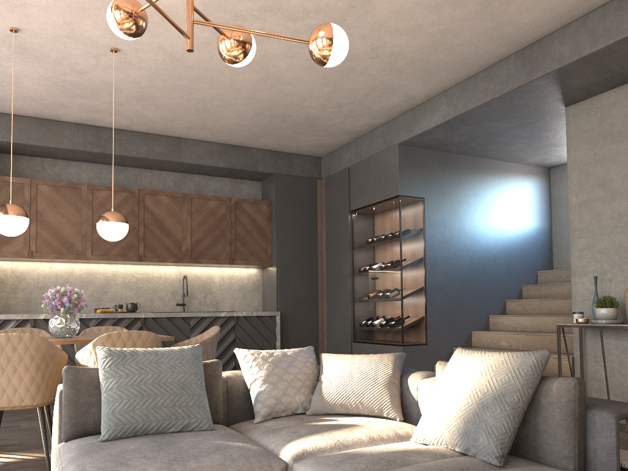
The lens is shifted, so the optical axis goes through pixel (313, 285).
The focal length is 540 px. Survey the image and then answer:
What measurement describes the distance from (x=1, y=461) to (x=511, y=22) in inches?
183

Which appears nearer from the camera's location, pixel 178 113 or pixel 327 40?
pixel 327 40

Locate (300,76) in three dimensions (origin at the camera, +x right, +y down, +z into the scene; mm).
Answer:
(-124, -1873, 4874)

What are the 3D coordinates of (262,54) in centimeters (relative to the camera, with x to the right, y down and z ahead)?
(-42, -189, 444)

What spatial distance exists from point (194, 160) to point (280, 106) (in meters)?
1.54

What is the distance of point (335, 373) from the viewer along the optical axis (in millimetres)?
3017

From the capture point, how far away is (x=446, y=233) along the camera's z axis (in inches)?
241

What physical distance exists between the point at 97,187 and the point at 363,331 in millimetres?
3495

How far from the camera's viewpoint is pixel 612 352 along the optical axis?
14.6ft

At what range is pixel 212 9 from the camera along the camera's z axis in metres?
3.78

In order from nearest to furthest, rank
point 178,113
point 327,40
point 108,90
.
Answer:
point 327,40
point 108,90
point 178,113

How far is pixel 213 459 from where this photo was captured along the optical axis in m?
2.17

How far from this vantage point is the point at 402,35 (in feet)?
13.7

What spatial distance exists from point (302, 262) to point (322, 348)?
1170mm

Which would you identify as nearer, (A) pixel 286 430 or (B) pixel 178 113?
(A) pixel 286 430

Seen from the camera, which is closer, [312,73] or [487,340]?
[312,73]

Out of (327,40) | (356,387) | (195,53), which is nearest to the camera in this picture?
(327,40)

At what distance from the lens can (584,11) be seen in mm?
3852

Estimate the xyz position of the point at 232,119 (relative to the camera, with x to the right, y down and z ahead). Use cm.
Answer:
(-89, -181, 592)

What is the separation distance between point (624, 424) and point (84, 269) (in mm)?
5737

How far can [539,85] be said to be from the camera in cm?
439

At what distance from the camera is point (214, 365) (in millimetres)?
2900

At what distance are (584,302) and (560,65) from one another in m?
1.96
